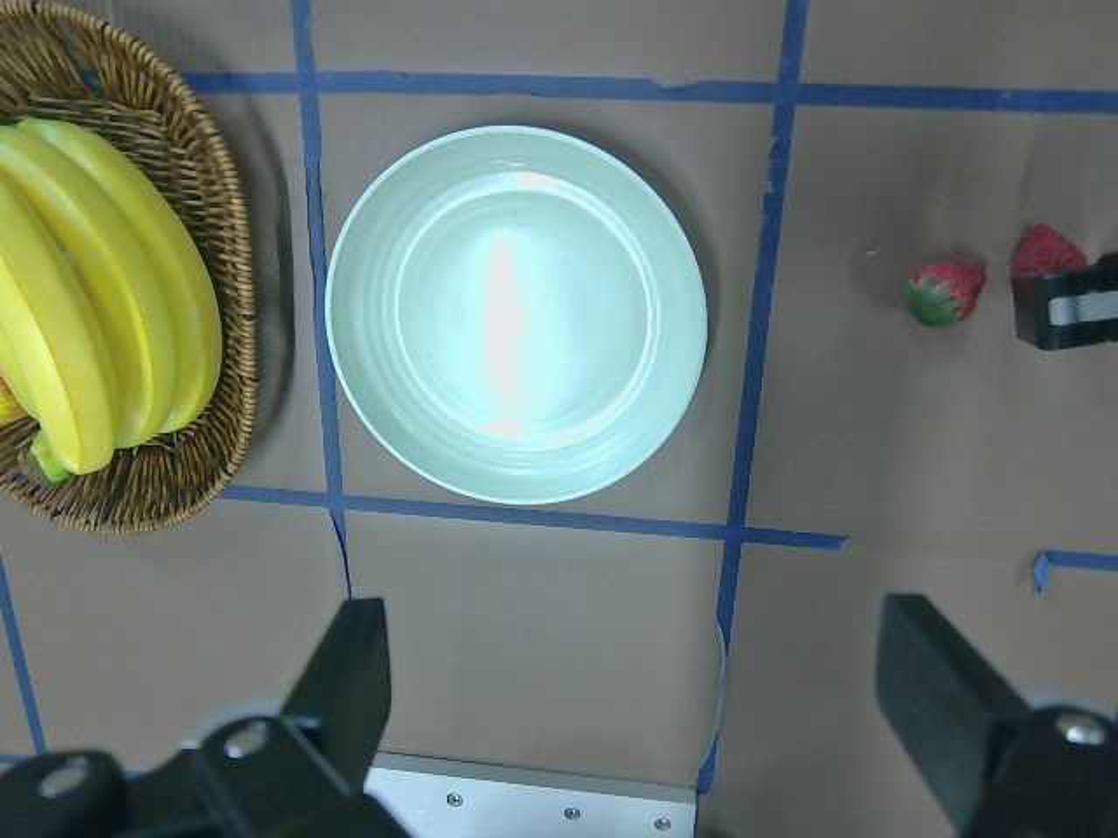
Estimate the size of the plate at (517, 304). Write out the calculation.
Physical span: about 19.6 cm
Edge pixels: (517, 126), (517, 503)
Span in pixels = 503 - 126 = 377 px
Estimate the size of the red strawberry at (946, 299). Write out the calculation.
Physical span: about 3.0 cm
Edge pixels: (946, 262), (946, 325)
Span in pixels = 325 - 262 = 63 px
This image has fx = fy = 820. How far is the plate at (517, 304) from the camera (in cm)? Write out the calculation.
Depth = focal length * physical span / span in pixels = 820 * 19.6 / 377 = 42.6 cm
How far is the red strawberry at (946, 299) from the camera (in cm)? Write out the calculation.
Depth = focal length * physical span / span in pixels = 820 * 3.0 / 63 = 39.0 cm
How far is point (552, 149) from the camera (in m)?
0.39
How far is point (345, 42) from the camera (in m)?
0.40
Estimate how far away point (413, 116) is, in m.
0.41
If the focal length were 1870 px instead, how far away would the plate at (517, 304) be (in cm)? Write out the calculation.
Depth = focal length * physical span / span in pixels = 1870 * 19.6 / 377 = 97.2 cm
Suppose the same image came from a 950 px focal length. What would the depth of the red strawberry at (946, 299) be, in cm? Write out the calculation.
Depth = focal length * physical span / span in pixels = 950 * 3.0 / 63 = 45.2 cm
